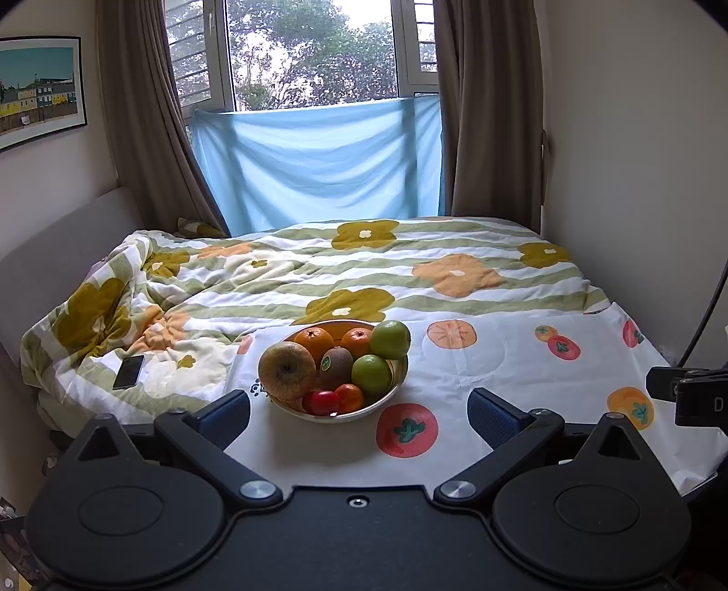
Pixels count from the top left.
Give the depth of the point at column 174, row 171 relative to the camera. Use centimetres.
Estimated at 148.1 centimetres.
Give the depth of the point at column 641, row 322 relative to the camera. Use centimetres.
Estimated at 86.3 centimetres.
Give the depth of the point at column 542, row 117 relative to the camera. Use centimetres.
Estimated at 123.6 centimetres.
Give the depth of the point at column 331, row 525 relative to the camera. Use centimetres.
Estimated at 5.3 centimetres.
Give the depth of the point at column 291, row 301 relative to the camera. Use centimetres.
Estimated at 103.0 centimetres.
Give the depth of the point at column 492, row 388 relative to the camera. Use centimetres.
Estimated at 43.6 centimetres.
